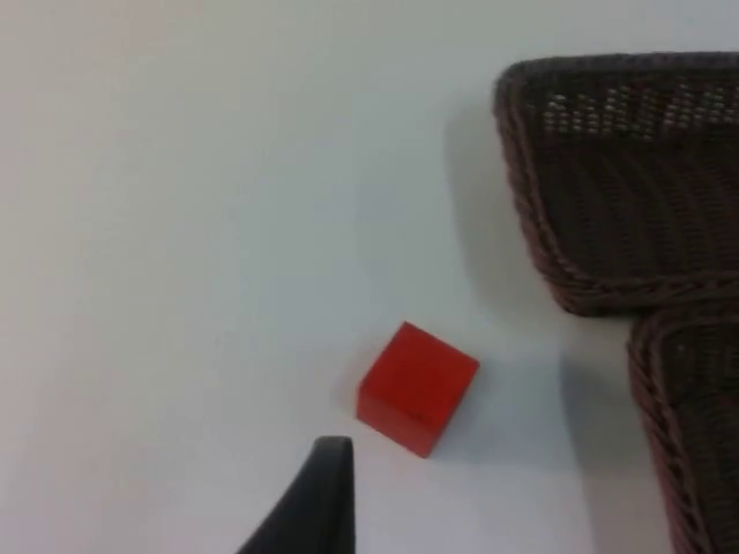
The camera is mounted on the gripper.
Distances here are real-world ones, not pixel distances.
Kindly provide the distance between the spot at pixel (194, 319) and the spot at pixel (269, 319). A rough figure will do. 2 inches.
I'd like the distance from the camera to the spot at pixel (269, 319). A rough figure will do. 17 inches.
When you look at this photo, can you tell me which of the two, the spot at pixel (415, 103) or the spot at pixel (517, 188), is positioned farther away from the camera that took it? The spot at pixel (415, 103).
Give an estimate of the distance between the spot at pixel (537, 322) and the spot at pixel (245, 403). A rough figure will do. 7 inches.
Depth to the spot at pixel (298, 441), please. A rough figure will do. 16 inches.
